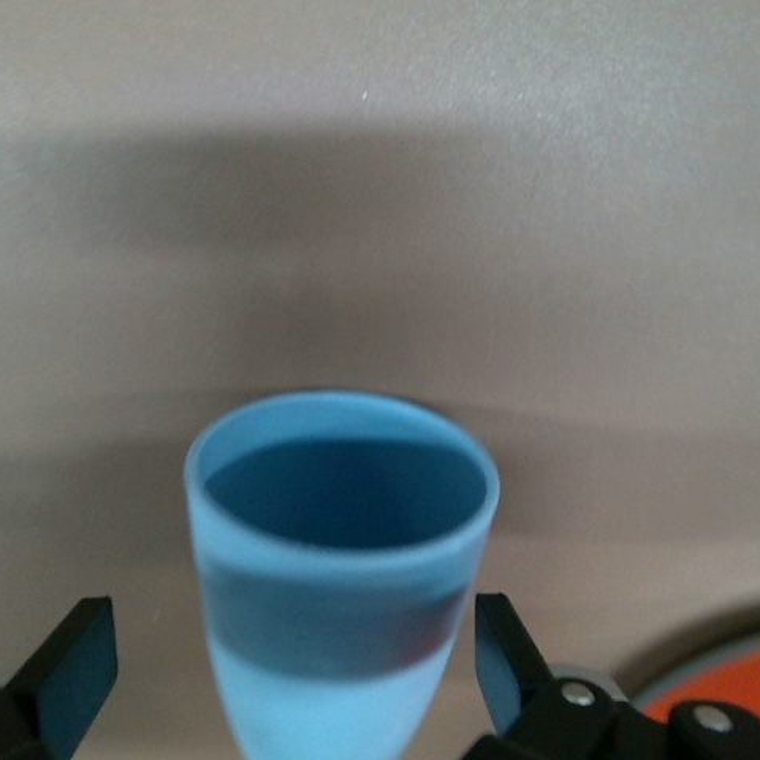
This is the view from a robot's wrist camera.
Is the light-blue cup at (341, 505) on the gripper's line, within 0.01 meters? No
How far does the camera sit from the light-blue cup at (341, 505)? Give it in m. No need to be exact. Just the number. 0.19
